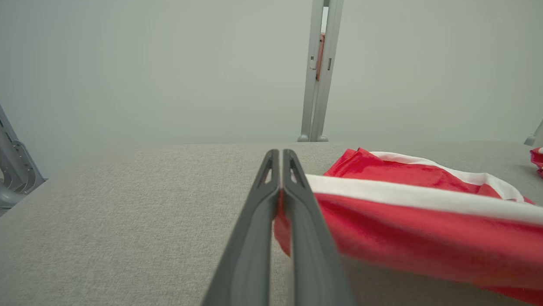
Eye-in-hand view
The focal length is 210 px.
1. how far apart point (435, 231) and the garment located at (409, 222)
1.1 cm
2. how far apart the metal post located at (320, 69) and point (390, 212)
63.3 cm
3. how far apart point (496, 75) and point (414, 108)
30.6 cm
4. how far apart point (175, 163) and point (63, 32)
56.7 cm
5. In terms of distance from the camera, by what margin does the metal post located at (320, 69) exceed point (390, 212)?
55.7 cm
